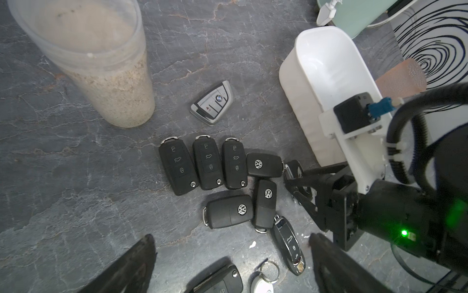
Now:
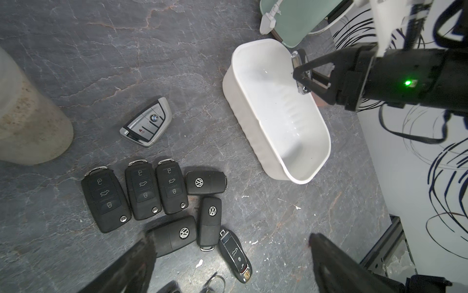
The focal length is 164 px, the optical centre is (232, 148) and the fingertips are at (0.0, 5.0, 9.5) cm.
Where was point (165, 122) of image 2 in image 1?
[228, 103]
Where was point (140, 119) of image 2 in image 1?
[207, 98]
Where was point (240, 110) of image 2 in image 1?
[298, 96]
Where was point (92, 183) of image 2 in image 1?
[168, 150]
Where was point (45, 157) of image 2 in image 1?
[136, 121]
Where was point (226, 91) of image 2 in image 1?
[282, 79]
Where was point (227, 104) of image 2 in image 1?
[282, 92]
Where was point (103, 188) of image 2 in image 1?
[176, 154]
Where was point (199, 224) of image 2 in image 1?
[256, 205]
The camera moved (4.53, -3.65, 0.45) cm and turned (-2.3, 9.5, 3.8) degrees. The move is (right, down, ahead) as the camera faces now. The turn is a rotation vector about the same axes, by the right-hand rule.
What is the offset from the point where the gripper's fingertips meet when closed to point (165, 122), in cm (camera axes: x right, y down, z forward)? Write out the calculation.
Same point in image 1: (228, 103)
Lens distortion: small
With the camera's turn undone = (228, 103) rotated by (2.3, -9.5, -3.8) degrees = (197, 96)
Shift in x = 197 - 165 = 32 px
Pixels from centre = 197 - 232 = -35 px
Depth = (focal length × move right - pixels from centre × move ahead) / shift = (164 × 4.53 - (-35) × 0.45) / 32 = (742.92 - (-15.75)) / 32 = 758.67 / 32 = 23.7 cm
Right of the camera ≈ -9.7 cm
Down from the camera ≈ -3.4 cm
Offset = (right, down, depth) - fingertips = (-9.7, -3.4, 23.7) - (0.0, 5.0, 9.5) = (-9.7, -8.4, 14.2) cm
Between the fingers? no
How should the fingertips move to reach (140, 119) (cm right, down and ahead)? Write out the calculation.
Same point in image 1: (207, 98)
Lens distortion: small
With the camera's turn undone = (207, 98) rotated by (2.3, -9.5, -3.8) degrees = (174, 91)
Shift in x = 174 - 140 = 34 px
Pixels from centre = 174 - 232 = -58 px
Depth = (focal length × move right - pixels from centre × move ahead) / shift = (164 × 4.53 - (-58) × 0.45) / 34 = (742.92 - (-26.1)) / 34 = 769.02 / 34 = 22.6 cm
Right of the camera ≈ -12.7 cm
Down from the camera ≈ -3.7 cm
Offset = (right, down, depth) - fingertips = (-12.7, -3.7, 22.6) - (0.0, 5.0, 9.5) = (-12.7, -8.7, 13.1) cm
Between the fingers? no
